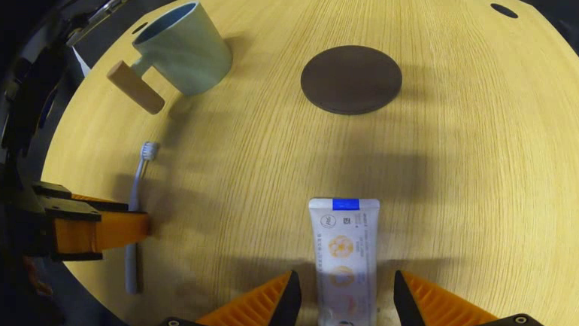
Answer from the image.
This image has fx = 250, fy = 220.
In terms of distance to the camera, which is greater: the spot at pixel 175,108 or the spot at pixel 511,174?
I think the spot at pixel 175,108.
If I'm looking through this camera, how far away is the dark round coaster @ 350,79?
The depth is 18.0 centimeters.
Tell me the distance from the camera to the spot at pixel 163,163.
19.8 centimeters from the camera.
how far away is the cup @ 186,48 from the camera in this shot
Its depth is about 16.6 centimeters.
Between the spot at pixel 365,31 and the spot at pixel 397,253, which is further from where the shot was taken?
The spot at pixel 365,31 is more distant.
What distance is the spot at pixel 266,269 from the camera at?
Close to 14.4 centimeters.
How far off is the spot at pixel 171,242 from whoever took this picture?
Approximately 16.8 centimeters.
